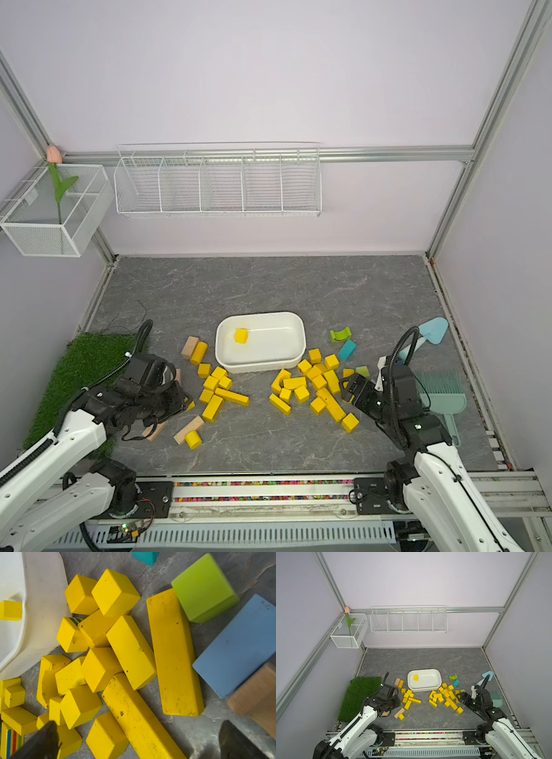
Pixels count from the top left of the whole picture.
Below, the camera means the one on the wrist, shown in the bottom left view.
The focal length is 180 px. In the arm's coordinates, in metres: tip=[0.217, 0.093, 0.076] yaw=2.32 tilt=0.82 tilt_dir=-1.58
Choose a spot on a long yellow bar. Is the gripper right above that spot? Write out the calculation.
Long yellow bar: pixel (142, 730)
Going straight down, the gripper lands at: (179, 705)
Offset right in the image ≈ -0.035 m
Offset up in the image ≈ -0.026 m
Image right, in the arm's axes = (cos(yaw), sin(yaw)) = (cos(2.32), sin(2.32)) = (-0.681, 0.732)
Image up, in the arm's axes = (-sin(yaw), cos(yaw)) = (-0.732, -0.681)
Move = offset right · image right + offset up · image up = -0.035 · (-0.681, 0.732) + (-0.026) · (-0.732, -0.681) = (0.043, -0.008) m
Goal = tip + move = (0.217, 0.093) + (0.043, -0.008) = (0.260, 0.085) m
Distance to move = √(0.043² + (-0.008)²) = 0.044 m
Lined up (within 0.02 m)? 0.044 ≥ 0.02, so no
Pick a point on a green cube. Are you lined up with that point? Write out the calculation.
Green cube: pixel (203, 587)
Going straight down, the gripper lands at: (179, 705)
Offset right in the image ≈ 0.024 m
Offset up in the image ≈ 0.077 m
Image right, in the arm's axes = (cos(yaw), sin(yaw)) = (cos(2.32), sin(2.32)) = (-0.681, 0.732)
Image up, in the arm's axes = (-sin(yaw), cos(yaw)) = (-0.732, -0.681)
Move = offset right · image right + offset up · image up = 0.024 · (-0.681, 0.732) + 0.077 · (-0.732, -0.681) = (-0.073, -0.035) m
Goal = tip + move = (0.217, 0.093) + (-0.073, -0.035) = (0.144, 0.058) m
Distance to move = √((-0.073)² + (-0.035)²) = 0.081 m
Lined up (within 0.02 m)? 0.081 ≥ 0.02, so no
